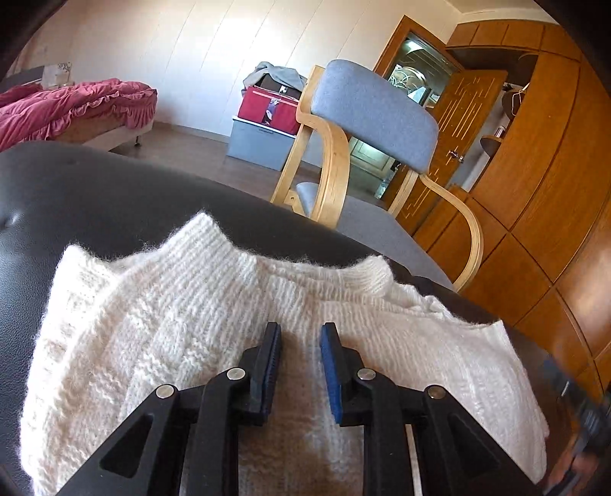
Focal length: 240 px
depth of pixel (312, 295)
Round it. 15 centimeters from the camera.
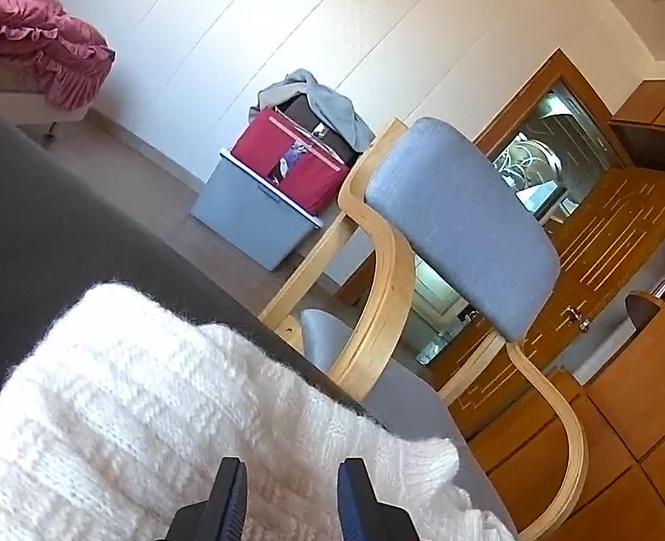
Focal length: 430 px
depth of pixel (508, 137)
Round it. 230 centimeters from the camera.
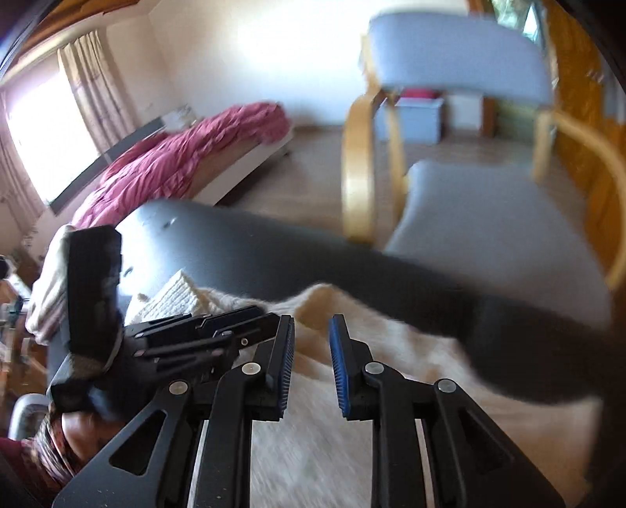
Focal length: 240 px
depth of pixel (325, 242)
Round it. 26 centimeters from the camera.
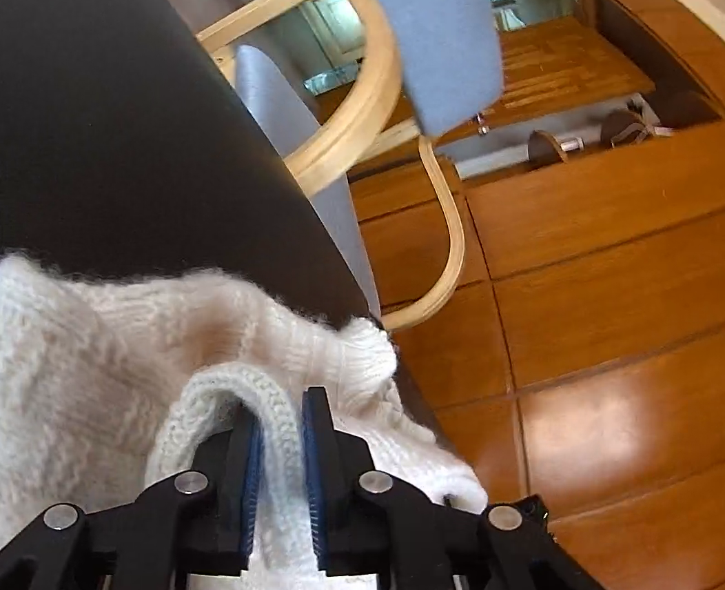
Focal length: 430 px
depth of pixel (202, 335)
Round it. 14 centimeters from the camera.
